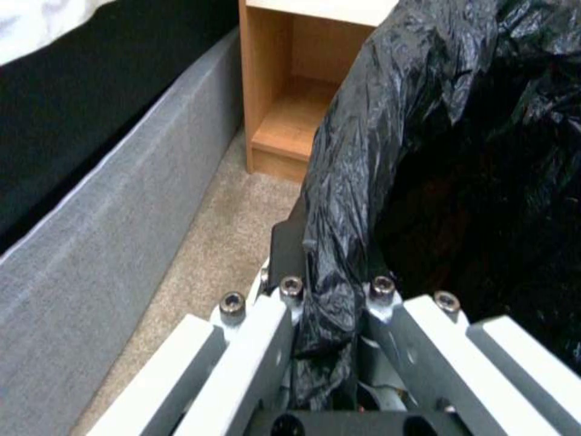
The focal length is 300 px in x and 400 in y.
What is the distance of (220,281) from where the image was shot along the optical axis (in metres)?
0.522

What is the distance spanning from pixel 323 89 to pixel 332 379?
31.31 inches

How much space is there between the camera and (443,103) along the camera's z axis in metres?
0.128

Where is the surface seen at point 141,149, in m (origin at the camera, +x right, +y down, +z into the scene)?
(-0.213, -0.072, 0.424)

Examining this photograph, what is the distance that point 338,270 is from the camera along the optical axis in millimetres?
94

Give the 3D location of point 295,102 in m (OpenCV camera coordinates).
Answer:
(0.016, -0.222, 0.769)

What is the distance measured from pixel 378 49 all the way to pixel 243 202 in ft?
1.764

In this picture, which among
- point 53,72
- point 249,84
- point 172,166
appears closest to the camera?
point 53,72

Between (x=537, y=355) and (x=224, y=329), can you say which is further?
(x=224, y=329)

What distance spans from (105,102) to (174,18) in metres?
0.184

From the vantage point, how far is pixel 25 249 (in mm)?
306

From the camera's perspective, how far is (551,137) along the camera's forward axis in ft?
0.494

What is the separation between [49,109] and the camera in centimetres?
31.6

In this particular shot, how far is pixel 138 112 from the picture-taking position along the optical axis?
1.495 ft

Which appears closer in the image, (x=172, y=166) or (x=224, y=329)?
(x=224, y=329)

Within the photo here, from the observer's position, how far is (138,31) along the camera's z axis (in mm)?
425

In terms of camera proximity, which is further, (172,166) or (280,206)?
(280,206)

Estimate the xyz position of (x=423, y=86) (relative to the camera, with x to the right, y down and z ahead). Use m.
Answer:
(0.054, -0.039, 0.120)

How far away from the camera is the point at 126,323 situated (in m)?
0.433

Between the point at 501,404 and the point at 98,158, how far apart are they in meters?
0.459

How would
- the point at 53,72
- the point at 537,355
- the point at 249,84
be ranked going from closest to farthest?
the point at 537,355 < the point at 53,72 < the point at 249,84

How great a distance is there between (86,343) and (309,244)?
1.273ft

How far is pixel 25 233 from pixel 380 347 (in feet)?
1.254
